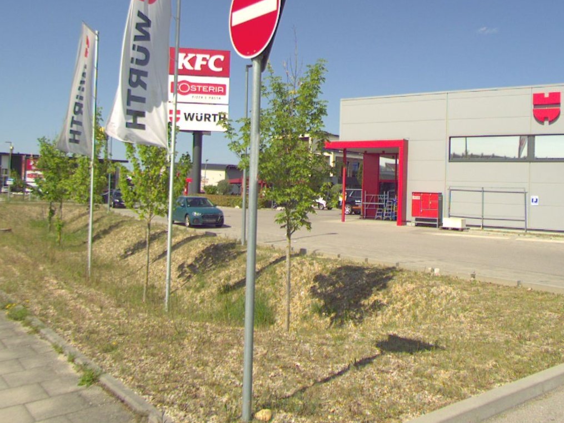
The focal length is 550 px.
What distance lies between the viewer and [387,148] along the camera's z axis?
102 ft

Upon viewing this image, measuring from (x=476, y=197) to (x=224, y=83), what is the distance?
166 feet

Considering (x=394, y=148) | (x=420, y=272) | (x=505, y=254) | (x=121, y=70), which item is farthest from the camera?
(x=394, y=148)

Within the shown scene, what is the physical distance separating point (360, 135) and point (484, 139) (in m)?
6.71

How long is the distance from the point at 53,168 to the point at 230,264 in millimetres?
15799

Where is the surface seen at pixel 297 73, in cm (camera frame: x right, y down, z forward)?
(27, -244, 1000)

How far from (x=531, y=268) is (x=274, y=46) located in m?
12.4

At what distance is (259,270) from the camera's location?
15.6 metres

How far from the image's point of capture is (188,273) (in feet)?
58.1

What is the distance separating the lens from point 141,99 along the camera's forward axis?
1209cm

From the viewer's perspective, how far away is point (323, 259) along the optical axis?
49.1 feet

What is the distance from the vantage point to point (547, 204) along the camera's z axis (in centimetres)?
2484

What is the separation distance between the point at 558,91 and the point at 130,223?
21719 millimetres

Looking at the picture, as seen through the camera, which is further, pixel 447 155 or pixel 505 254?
pixel 447 155

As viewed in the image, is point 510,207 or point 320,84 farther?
point 510,207

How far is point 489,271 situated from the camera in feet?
43.1

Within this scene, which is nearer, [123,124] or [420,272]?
[123,124]

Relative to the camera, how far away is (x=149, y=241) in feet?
77.5

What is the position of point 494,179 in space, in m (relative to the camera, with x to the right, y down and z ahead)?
(10.20, -1.50, 26.15)

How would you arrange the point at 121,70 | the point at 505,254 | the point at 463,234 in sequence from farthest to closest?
the point at 463,234 → the point at 505,254 → the point at 121,70

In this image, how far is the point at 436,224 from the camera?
2795 centimetres

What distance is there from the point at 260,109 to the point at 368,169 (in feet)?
81.3

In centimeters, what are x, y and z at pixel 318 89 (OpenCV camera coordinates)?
(69, -219, 1014)
